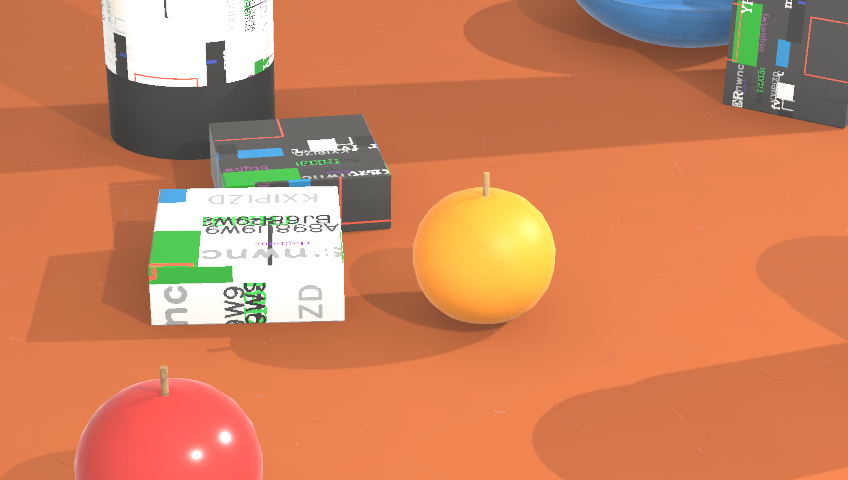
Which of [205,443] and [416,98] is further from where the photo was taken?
[416,98]

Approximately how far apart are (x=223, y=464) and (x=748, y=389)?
0.767 feet

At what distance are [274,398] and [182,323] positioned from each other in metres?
0.072

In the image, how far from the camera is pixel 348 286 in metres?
0.752

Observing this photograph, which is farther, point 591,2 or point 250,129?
point 591,2

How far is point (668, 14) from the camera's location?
99.8 cm

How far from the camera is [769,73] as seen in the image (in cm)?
94.0

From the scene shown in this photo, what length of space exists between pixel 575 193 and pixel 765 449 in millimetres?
239

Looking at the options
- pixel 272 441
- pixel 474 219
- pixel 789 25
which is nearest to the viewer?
pixel 272 441

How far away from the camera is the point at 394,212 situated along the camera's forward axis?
32.41 inches

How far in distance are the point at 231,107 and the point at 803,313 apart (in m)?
0.312

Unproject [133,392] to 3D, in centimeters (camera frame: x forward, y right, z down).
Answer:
(55.9, -9.5, 5.0)

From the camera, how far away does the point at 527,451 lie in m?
0.634

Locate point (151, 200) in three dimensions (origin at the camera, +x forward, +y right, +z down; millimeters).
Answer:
(831, -133, -19)

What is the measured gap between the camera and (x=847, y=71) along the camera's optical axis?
0.917 m

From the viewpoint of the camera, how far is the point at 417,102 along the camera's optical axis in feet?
3.139

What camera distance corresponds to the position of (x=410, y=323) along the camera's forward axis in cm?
72.2
